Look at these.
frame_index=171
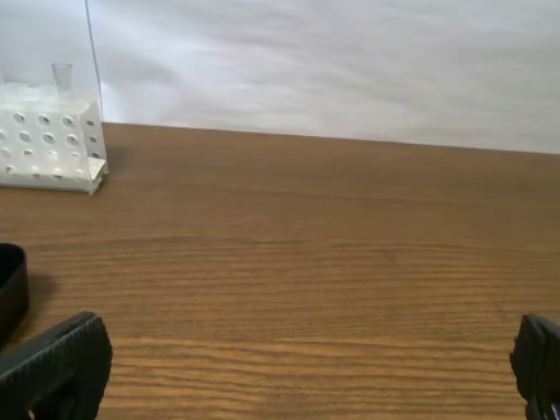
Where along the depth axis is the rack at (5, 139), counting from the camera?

42.4cm

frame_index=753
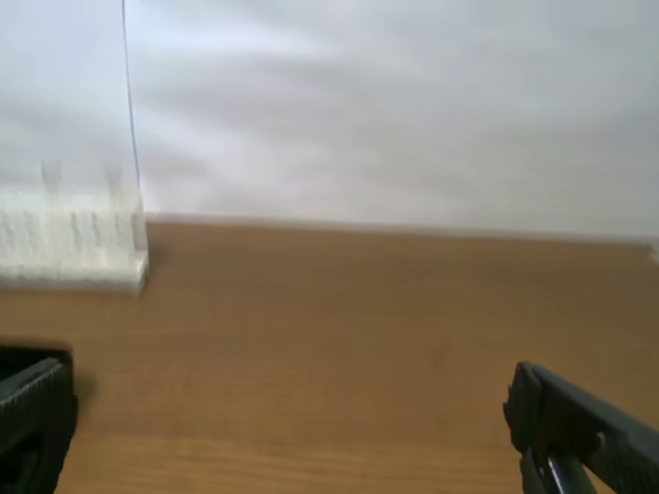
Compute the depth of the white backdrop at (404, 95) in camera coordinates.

58.0cm

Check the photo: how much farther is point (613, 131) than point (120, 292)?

16.7cm

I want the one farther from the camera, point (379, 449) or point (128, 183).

Point (128, 183)

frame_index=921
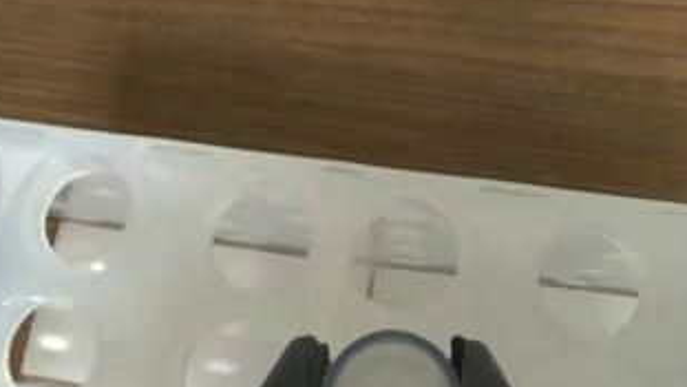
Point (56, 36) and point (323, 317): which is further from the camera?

Point (56, 36)

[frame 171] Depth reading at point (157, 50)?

56.3cm

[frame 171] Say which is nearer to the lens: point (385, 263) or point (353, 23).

Point (385, 263)

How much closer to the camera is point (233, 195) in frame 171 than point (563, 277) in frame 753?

10.7cm

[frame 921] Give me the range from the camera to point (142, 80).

23.8cm

